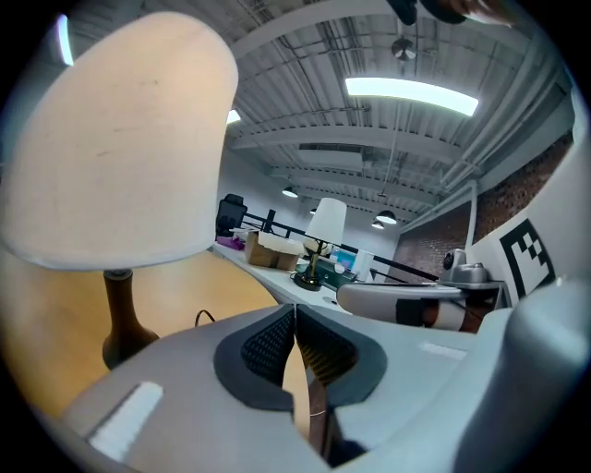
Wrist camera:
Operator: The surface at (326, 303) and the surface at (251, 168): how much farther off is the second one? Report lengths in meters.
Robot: 3.79 meters
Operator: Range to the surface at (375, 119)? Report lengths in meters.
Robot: 1.59 meters
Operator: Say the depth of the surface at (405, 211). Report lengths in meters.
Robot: 3.95 meters
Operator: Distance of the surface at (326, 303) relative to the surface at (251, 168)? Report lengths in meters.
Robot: 4.78 meters
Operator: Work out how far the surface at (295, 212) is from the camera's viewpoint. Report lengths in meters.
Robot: 5.05 meters
